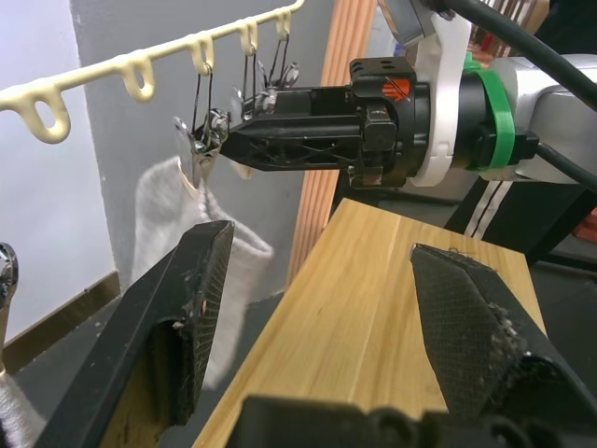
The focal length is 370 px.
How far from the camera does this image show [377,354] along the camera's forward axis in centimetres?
37.6

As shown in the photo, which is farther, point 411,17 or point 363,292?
point 363,292

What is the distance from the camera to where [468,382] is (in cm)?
7.1

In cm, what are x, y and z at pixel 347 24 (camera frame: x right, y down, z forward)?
(7.1, -28.1, 51.2)

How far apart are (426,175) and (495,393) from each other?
120 mm

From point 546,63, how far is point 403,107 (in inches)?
2.07

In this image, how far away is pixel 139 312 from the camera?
63 mm

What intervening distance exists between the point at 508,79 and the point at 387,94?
0.195 ft

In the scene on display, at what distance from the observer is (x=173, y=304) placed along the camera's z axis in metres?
0.06

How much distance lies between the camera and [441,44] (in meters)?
0.14

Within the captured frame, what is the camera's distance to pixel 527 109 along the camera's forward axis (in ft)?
0.54

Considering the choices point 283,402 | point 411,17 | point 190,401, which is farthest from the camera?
point 411,17

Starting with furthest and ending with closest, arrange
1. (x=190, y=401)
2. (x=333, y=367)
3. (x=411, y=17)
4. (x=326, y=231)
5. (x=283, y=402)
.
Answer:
(x=326, y=231) > (x=333, y=367) > (x=411, y=17) > (x=190, y=401) > (x=283, y=402)

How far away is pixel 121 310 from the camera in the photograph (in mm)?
64

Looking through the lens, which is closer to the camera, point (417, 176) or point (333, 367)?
point (417, 176)

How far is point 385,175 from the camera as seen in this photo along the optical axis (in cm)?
17.0

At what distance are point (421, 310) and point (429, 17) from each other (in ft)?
0.36

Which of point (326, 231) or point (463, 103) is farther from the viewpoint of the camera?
point (326, 231)

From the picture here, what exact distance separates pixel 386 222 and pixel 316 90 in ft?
1.43

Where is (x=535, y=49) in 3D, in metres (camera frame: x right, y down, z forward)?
(0.076, -0.056, 0.115)

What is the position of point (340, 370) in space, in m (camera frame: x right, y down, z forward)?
(0.043, 0.142, 0.361)

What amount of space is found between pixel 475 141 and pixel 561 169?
4.3 cm

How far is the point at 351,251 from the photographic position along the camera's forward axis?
0.52 metres
